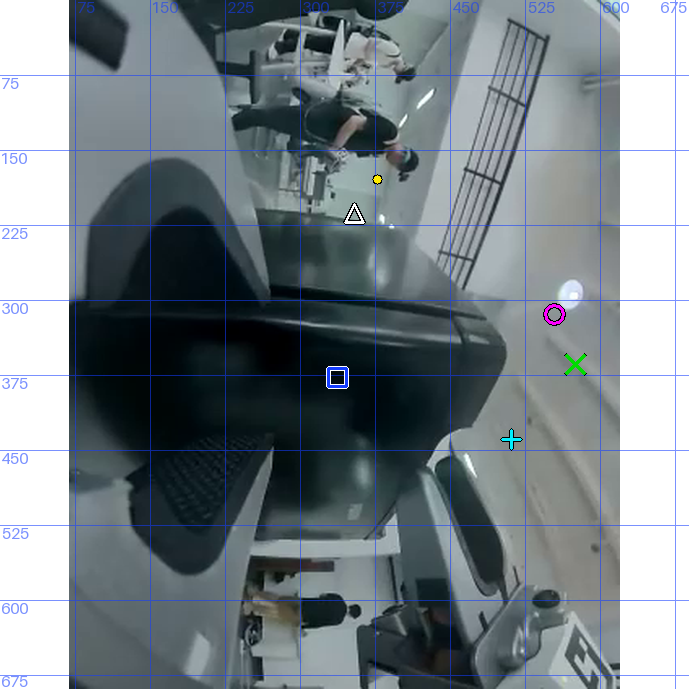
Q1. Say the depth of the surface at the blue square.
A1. 0.12 metres

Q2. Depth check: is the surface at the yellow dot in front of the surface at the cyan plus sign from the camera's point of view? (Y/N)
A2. N

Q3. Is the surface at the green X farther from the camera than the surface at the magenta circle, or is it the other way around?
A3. the surface at the magenta circle

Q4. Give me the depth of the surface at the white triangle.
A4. 6.75 metres

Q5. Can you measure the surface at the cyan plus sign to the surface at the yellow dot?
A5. 7.92 metres

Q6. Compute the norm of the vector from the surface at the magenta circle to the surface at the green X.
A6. 1.40 metres

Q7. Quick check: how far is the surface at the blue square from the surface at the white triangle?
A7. 7.63 metres

